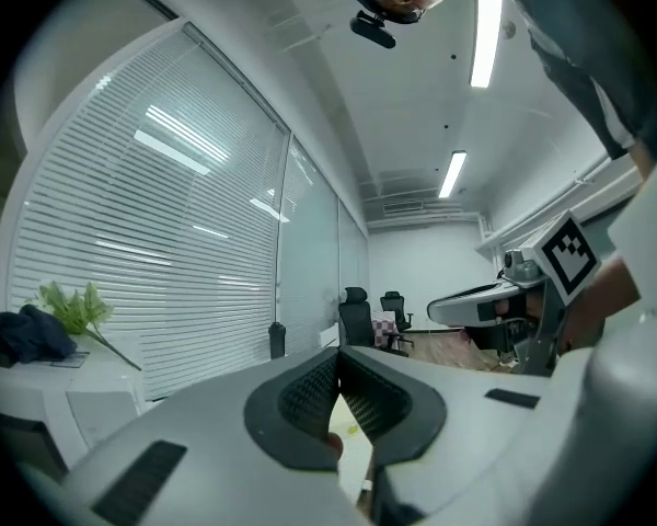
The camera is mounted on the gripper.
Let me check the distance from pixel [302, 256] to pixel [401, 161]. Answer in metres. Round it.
2.7m
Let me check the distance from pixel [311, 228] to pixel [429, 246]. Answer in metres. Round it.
3.4m
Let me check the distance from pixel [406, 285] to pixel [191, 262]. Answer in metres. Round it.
3.9m
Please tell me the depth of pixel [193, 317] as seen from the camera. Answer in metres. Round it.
0.5m
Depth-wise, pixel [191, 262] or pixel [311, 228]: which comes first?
Pixel [191, 262]
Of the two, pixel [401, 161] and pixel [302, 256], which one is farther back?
Pixel [401, 161]
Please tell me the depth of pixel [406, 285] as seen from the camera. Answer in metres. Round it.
3.6m
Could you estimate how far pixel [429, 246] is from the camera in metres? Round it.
3.6m
